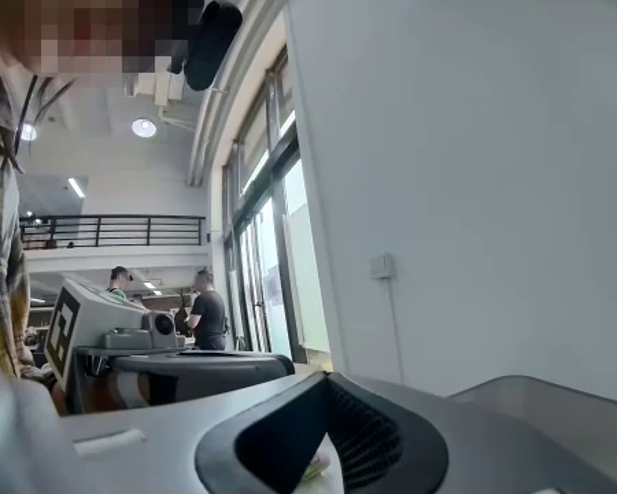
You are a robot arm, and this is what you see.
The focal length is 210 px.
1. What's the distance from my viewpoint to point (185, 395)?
8.3 cm or so.
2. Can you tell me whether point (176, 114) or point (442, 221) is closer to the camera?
point (442, 221)
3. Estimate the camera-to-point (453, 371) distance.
That's 44.7 cm.
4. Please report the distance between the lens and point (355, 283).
It's 80.3 cm away.
